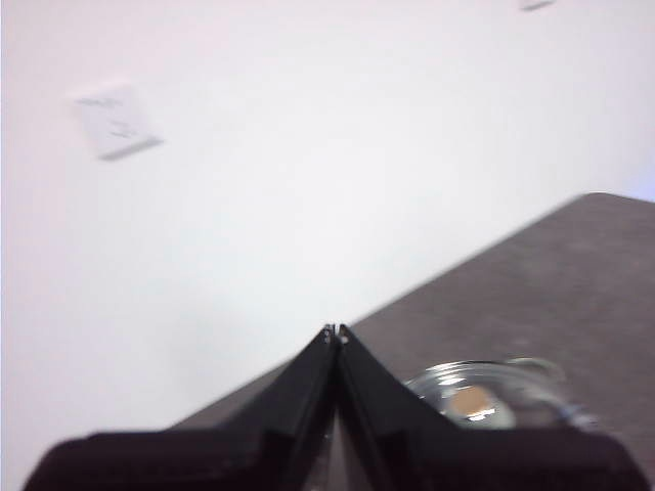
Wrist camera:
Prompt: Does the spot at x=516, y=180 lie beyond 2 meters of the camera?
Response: no

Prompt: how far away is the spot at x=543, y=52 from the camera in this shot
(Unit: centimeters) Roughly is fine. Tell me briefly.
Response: The camera sees the spot at x=543, y=52 at a depth of 99 centimeters.

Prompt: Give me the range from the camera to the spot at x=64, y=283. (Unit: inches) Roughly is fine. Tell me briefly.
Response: The depth of the spot at x=64, y=283 is 27 inches.

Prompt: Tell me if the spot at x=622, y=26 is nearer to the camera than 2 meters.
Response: yes

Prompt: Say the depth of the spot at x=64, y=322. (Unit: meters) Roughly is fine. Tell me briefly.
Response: The spot at x=64, y=322 sits 0.71 meters from the camera.

